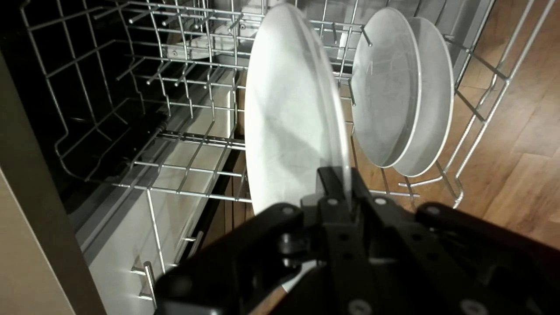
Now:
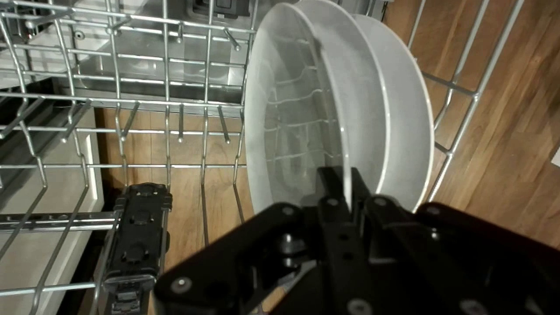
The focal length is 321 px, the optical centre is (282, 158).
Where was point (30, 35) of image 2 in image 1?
[216, 26]
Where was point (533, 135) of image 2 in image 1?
out of view
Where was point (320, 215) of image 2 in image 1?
on the gripper
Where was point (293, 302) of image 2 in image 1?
on the gripper
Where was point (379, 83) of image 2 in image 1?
[417, 70]
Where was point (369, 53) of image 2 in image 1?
[414, 51]
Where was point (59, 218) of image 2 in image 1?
[221, 140]
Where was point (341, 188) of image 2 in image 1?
on the gripper
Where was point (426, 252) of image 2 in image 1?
on the gripper
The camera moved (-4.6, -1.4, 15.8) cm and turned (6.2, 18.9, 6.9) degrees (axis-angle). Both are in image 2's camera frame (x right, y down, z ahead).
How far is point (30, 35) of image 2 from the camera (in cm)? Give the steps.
In image 1: (216, 26)
Lens distortion: small
With the camera's turn undone = (216, 26) rotated by (-6.2, -18.9, -6.9) degrees = (82, 66)
Shift in x = 82 - 30 = 52 px
Pixels from centre = 82 - 282 = -200 px
Depth = (focal length × move right - pixels from centre × move ahead) / shift = (321 × (-4.6) - (-200) × 15.8) / 52 = (-1476.6 - (-3160)) / 52 = 1683.4 / 52 = 32.4 cm
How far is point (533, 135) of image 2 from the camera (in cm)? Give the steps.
In image 1: out of view, so can't triangulate
Estimated depth ≈ 135.3 cm
